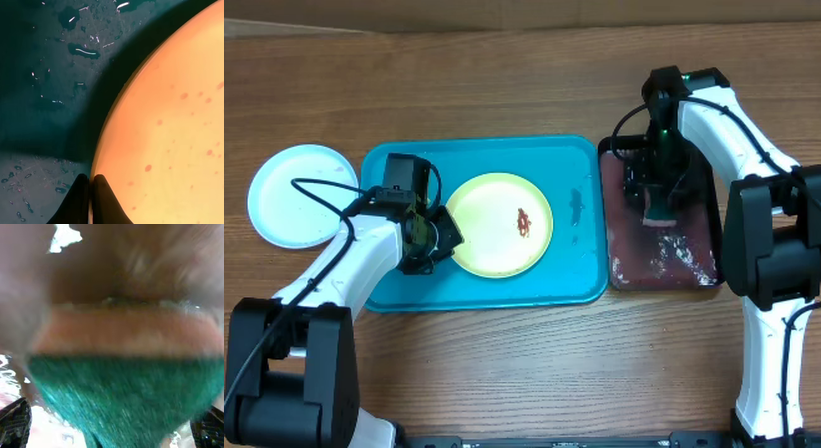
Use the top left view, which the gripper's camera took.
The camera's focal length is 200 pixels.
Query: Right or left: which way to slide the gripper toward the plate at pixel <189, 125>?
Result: right
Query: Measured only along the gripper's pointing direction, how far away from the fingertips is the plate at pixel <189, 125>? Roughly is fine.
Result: 0.02 m
